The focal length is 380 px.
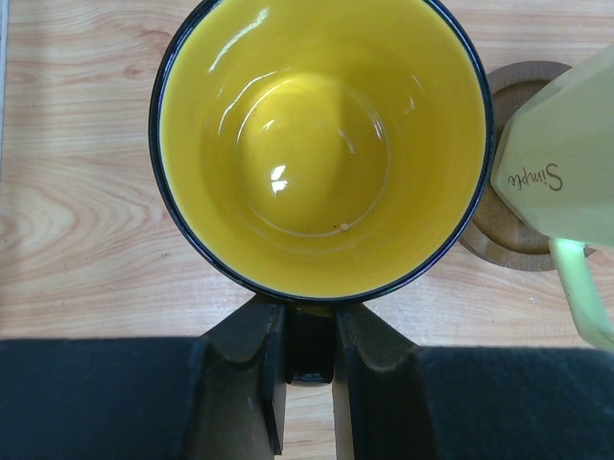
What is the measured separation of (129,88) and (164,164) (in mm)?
123

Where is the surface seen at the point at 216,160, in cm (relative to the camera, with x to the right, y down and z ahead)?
(-3.0, -2.3, 11.8)

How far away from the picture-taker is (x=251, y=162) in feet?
0.42

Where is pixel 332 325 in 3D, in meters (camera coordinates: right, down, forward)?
(0.005, 0.025, 0.104)

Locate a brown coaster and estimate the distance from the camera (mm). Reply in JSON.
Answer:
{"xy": [508, 240], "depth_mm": 195}

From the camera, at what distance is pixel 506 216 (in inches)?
7.68

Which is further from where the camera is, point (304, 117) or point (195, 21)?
point (304, 117)

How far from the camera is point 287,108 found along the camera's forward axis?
0.13 metres

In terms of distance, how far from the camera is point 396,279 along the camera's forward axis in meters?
0.10

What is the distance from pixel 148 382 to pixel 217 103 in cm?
9.8

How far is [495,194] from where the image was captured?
19.5cm

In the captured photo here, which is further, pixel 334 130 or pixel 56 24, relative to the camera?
pixel 56 24

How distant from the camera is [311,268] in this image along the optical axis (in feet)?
0.37

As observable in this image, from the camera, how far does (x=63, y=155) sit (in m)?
0.19

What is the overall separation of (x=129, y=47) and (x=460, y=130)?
0.17m

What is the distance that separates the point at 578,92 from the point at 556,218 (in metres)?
0.04

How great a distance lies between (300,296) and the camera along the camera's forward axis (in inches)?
3.91

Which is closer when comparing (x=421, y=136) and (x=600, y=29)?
(x=421, y=136)
